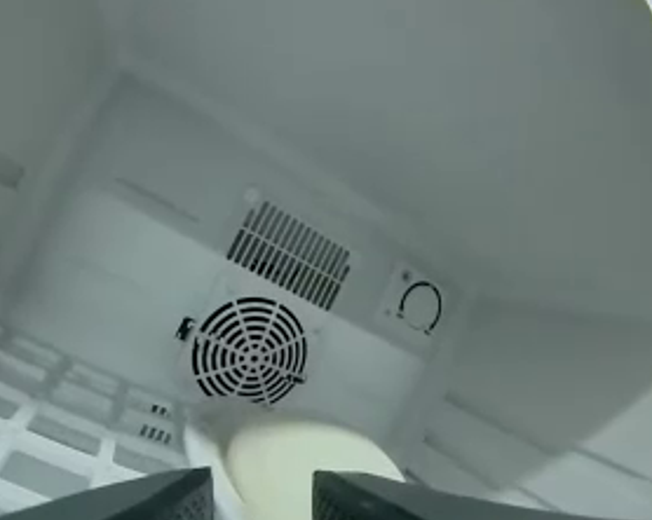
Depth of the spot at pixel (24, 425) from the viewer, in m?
The distance from the camera to the spot at pixel (24, 425) is 0.091 metres.
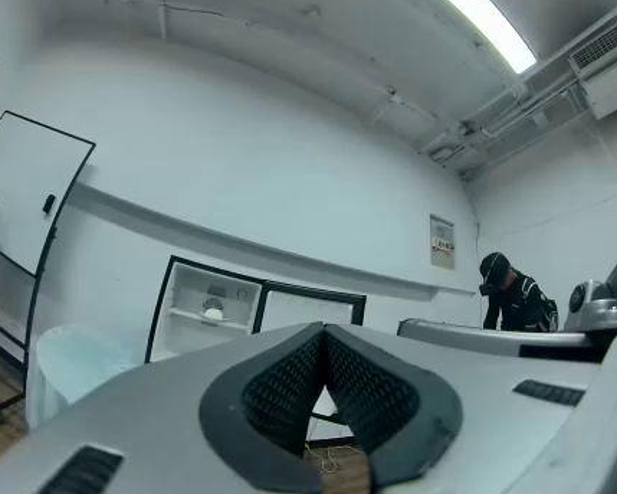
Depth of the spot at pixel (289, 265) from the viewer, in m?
The distance from the camera to the spot at pixel (289, 265) is 1.569 metres.
